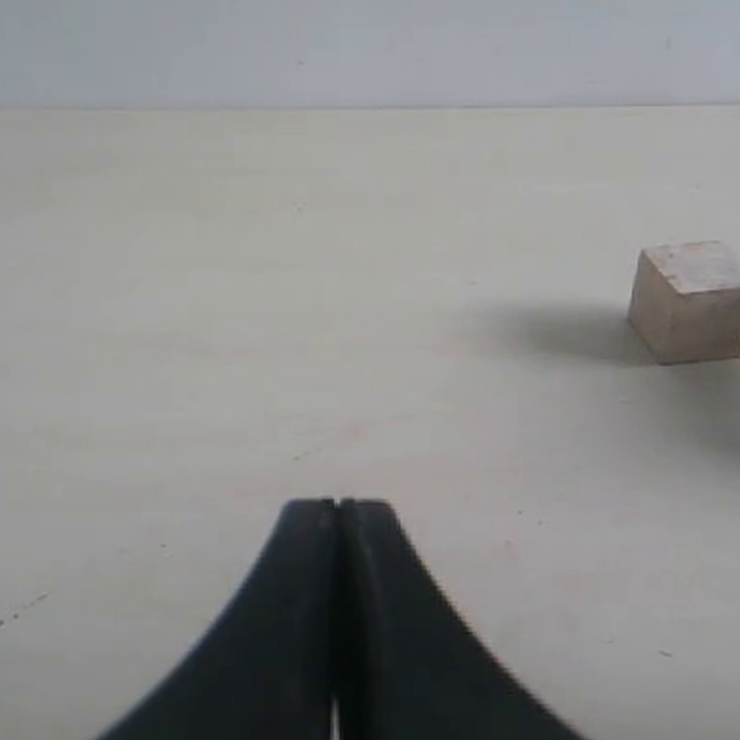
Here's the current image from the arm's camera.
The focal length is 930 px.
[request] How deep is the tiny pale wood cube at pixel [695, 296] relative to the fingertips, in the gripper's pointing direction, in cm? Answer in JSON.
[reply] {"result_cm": 29}
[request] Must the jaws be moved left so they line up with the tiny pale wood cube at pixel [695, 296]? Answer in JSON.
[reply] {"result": false}
